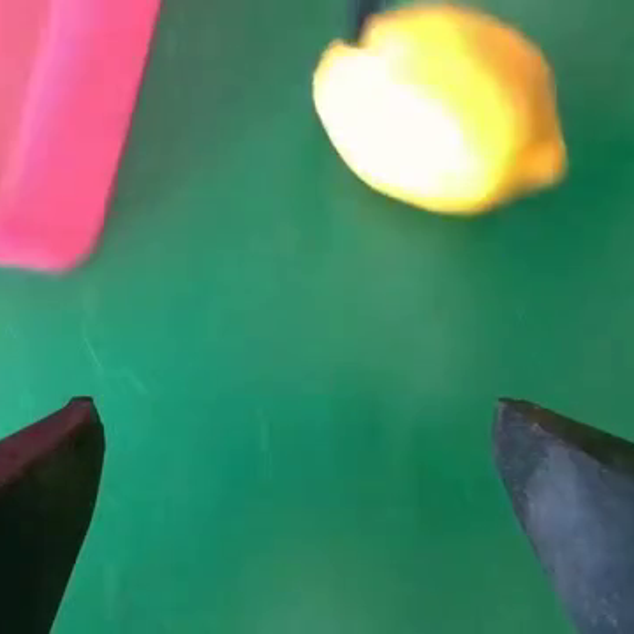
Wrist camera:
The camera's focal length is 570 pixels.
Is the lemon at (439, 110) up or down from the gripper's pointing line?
up
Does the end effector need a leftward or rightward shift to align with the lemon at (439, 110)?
right
